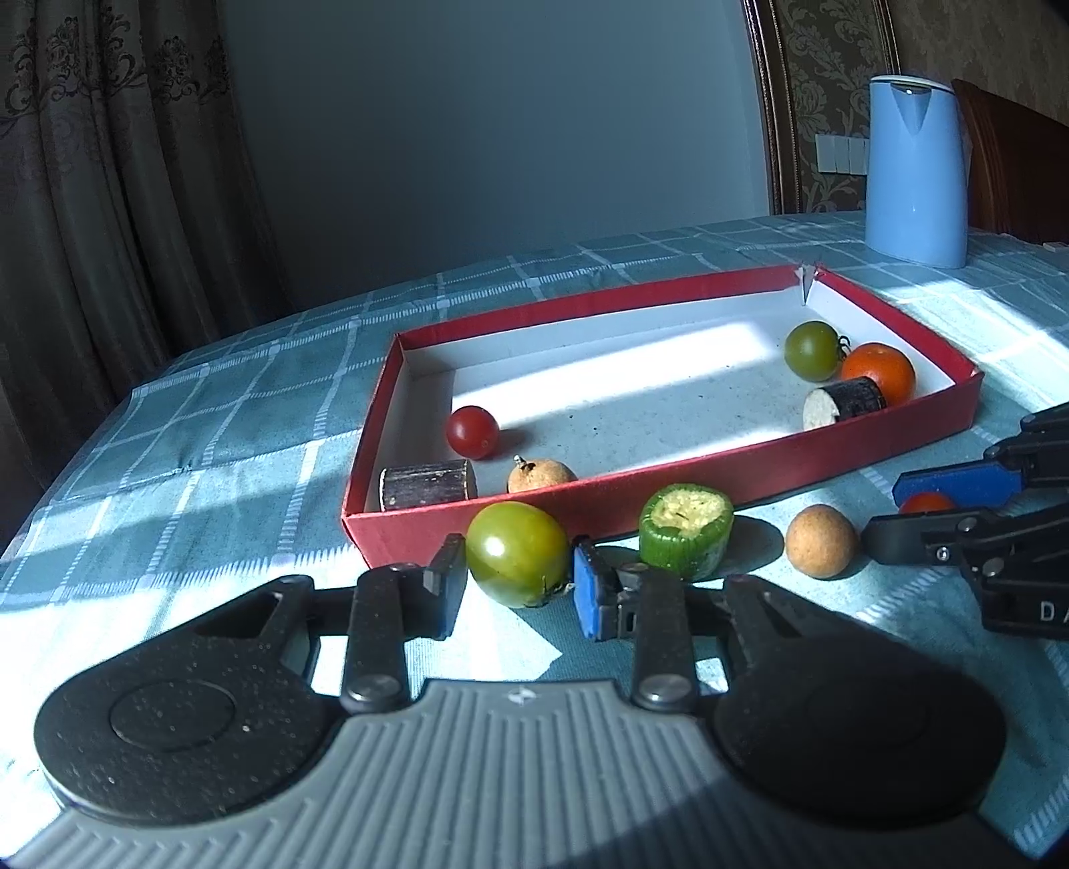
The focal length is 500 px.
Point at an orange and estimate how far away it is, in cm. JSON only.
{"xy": [877, 373], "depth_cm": 20.0}
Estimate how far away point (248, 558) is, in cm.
20.7
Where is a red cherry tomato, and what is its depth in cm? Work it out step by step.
Location: (473, 432)
Edge pixels: (467, 405), (478, 460)
Size in pixels = √((478 - 467)² + (460 - 405)²) = 56 px
True size ≈ 2.7 cm
Distance = focal length × true size / size in pixels = 500 × 2.7 / 56 = 24.1 cm
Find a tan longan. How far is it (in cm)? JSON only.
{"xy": [820, 540], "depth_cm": 14.2}
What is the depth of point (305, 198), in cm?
107.5
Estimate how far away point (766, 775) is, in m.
0.041
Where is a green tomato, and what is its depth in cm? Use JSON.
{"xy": [516, 562], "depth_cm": 13.7}
